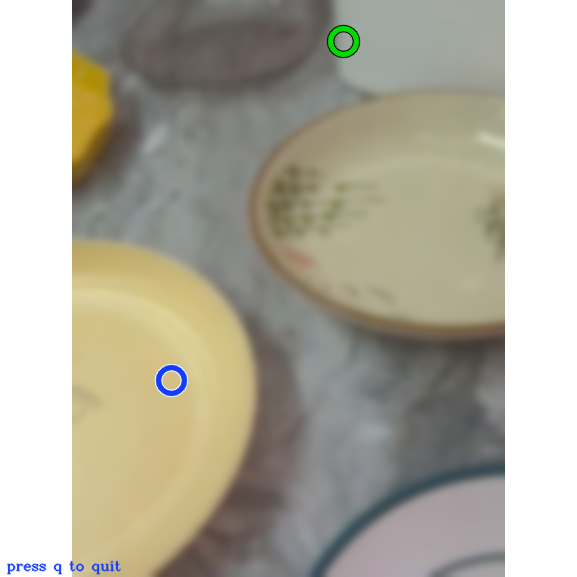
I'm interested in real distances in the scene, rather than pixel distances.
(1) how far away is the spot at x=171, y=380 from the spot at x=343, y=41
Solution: Around 26.5 centimetres.
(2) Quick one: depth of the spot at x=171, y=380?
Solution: Around 27.0 centimetres.
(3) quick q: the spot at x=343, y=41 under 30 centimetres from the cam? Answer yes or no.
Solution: No.
